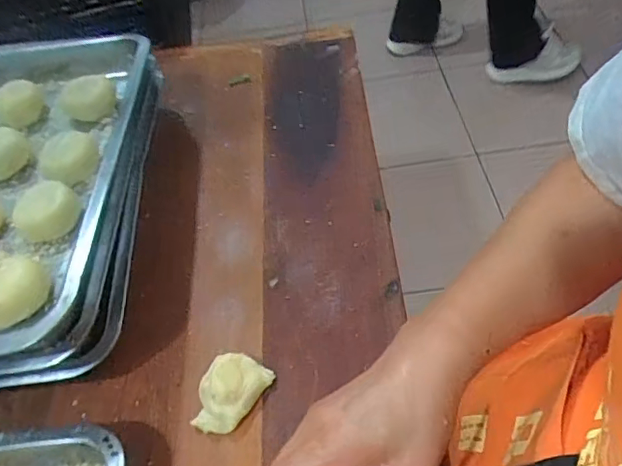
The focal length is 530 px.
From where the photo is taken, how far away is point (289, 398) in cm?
40.8

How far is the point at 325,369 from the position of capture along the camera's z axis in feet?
1.369

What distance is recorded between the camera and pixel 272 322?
0.444 metres

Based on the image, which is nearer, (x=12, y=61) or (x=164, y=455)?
(x=164, y=455)

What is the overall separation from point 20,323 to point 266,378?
18.6cm

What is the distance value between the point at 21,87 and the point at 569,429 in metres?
0.584

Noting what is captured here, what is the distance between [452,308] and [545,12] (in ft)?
4.022

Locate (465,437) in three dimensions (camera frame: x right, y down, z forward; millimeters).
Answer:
(114, 151, 387)

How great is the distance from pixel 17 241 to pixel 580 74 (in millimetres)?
1419

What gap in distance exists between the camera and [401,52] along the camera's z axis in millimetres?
1660

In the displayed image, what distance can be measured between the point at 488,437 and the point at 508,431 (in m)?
0.016

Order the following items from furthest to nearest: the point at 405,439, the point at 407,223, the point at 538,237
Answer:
the point at 407,223, the point at 538,237, the point at 405,439

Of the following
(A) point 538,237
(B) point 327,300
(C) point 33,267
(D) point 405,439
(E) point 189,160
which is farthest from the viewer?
(E) point 189,160

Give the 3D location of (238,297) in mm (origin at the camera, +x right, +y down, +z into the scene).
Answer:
(-63, 57, 463)

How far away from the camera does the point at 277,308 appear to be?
456 millimetres

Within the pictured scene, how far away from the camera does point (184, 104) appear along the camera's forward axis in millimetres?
752

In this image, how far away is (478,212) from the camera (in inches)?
66.99

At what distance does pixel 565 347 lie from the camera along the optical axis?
0.400m

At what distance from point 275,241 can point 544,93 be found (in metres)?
1.257

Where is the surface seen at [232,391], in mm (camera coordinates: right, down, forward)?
(-59, 119, 393)

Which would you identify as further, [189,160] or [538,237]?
[189,160]

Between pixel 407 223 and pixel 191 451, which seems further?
pixel 407 223

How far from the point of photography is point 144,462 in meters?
0.385
